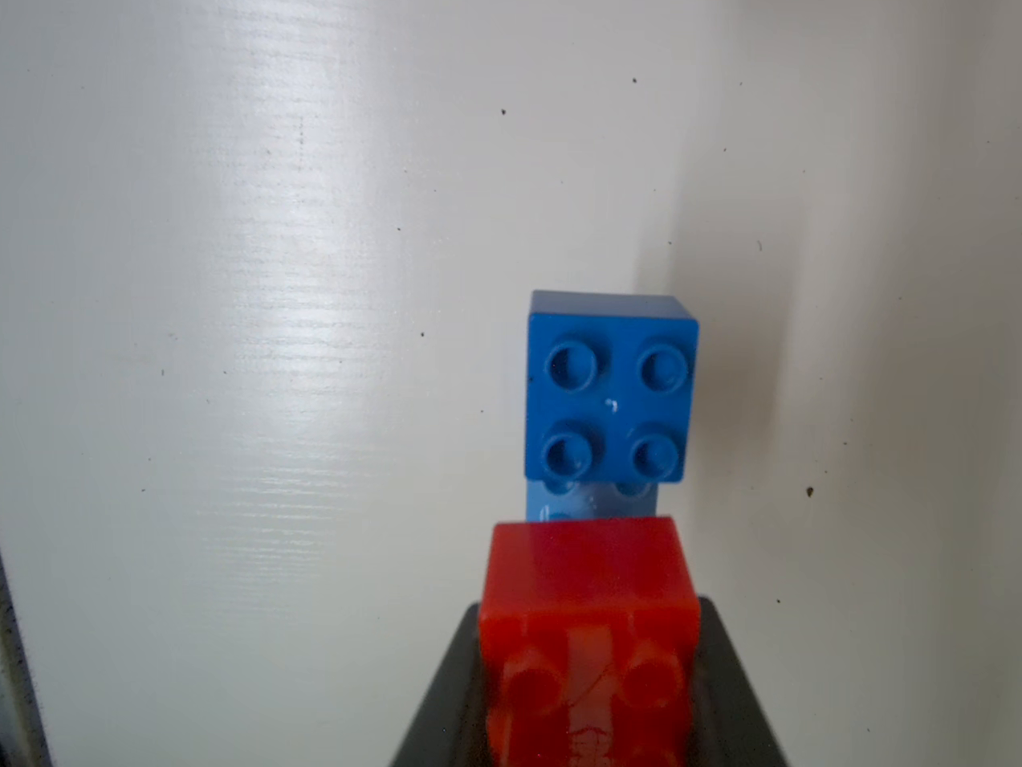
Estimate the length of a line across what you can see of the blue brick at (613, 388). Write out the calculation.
Real size ≈ 3.0 cm
Edge pixels: (527, 385), (691, 392)
Apparent size = √((691 - 527)² + (392 - 385)²) = 164 px
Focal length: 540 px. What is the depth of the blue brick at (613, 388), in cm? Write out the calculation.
Depth = focal length · real size / apparent size = 540 · 3.0 / 164 = 9.9 cm
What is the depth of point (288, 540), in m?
0.217
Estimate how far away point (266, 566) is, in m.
0.219
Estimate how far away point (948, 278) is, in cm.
20.8
